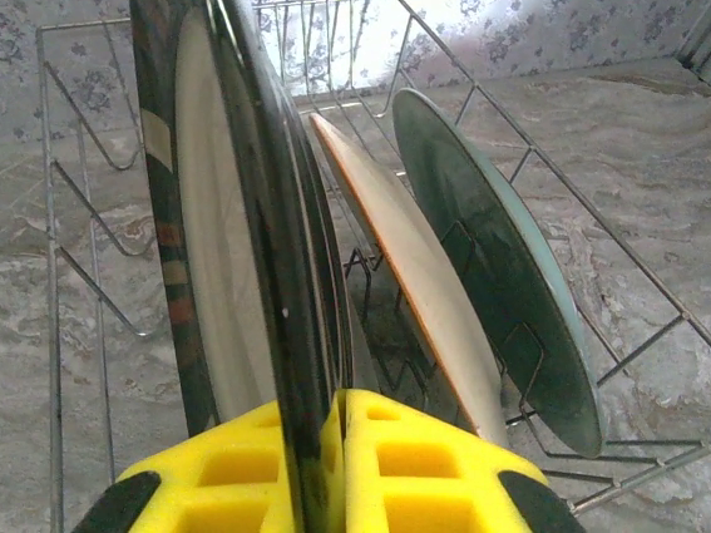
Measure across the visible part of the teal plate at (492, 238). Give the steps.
Real size ≈ 18.3 cm
Opposite edges: (413, 90), (601, 449)
Apparent size = √((601 − 413)² + (449 − 90)²) = 405 px
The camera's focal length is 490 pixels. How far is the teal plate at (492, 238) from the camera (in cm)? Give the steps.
Depth = focal length × real size / apparent size = 490 × 18.3 / 405 = 22.1 cm
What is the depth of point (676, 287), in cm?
41.6
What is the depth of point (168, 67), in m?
0.173
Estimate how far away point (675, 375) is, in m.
0.366
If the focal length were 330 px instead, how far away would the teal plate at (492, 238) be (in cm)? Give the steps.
Depth = focal length × real size / apparent size = 330 × 18.3 / 405 = 14.9 cm
